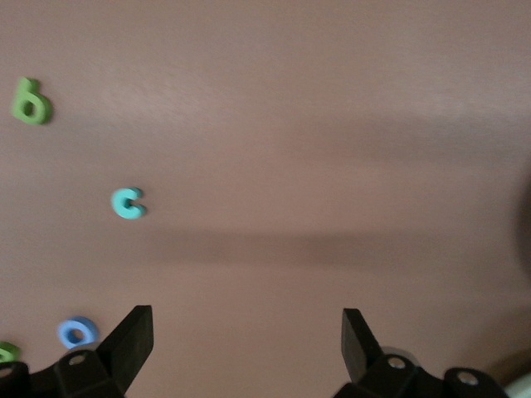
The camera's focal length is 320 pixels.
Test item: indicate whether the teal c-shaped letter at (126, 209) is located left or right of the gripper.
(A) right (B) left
(B) left
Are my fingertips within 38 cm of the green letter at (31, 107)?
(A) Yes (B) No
(A) Yes
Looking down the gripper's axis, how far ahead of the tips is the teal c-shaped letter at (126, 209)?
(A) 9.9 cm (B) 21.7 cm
(A) 9.9 cm
